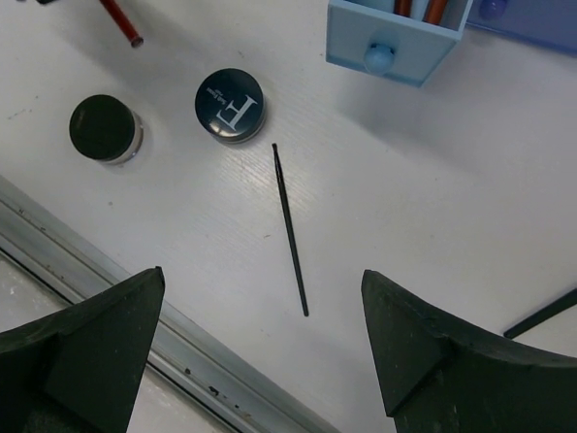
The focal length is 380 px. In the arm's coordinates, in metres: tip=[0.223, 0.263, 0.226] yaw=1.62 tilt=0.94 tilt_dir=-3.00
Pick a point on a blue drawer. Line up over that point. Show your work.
Blue drawer: pixel (373, 41)
Spot straight below the gripper: (300, 264)
Error right in the image ≈ 0.055 m
Error up in the image ≈ 0.138 m
Image right, in the arm's axes = (cos(yaw), sin(yaw)) = (cos(1.62), sin(1.62)) = (-0.049, 0.999)
Image up, in the arm's axes = (-sin(yaw), cos(yaw)) = (-0.999, -0.049)
Move = error right × image right + error up × image up = 0.055 × (-0.049, 0.999) + 0.138 × (-0.999, -0.049) = (-0.141, 0.048) m
Goal = tip + move = (0.223, 0.263) + (-0.141, 0.048) = (0.082, 0.311) m
Length of the move = √((-0.141)² + 0.048²) = 0.149 m
Lined up before the move (within 0.02 m)? 0.149 ≥ 0.02, so no
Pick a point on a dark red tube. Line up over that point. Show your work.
Dark red tube: pixel (125, 26)
Spot straight below the gripper: (300, 264)
Error right in the image ≈ -0.157 m
Error up in the image ≈ 0.217 m
Image right, in the arm's axes = (cos(yaw), sin(yaw)) = (cos(1.62), sin(1.62)) = (-0.049, 0.999)
Image up, in the arm's axes = (-sin(yaw), cos(yaw)) = (-0.999, -0.049)
Move = error right × image right + error up × image up = -0.157 × (-0.049, 0.999) + 0.217 × (-0.999, -0.049) = (-0.209, -0.167) m
Goal = tip + move = (0.223, 0.263) + (-0.209, -0.167) = (0.014, 0.096) m
Length of the move = √((-0.209)² + (-0.167)²) = 0.268 m
Lined up before the move (within 0.02 m)? 0.268 ≥ 0.02, so no
